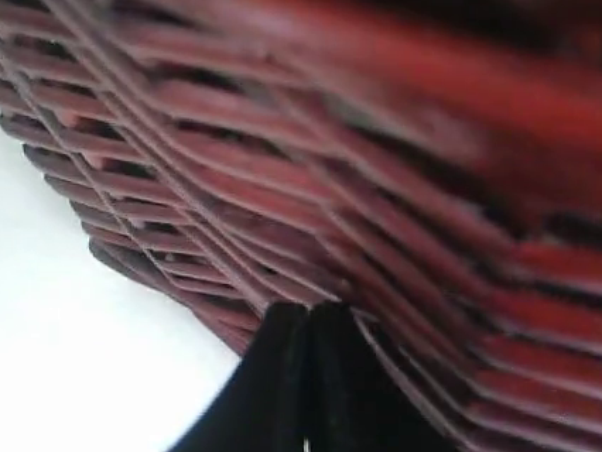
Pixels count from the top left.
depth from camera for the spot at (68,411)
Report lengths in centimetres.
25.7 centimetres.

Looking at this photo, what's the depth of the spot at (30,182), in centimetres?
29.9 centimetres.

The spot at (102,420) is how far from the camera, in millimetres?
255 millimetres.

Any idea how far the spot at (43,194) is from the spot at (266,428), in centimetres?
24.2 centimetres.

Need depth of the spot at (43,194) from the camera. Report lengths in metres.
0.296 metres.

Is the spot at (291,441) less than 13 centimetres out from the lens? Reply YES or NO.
YES.

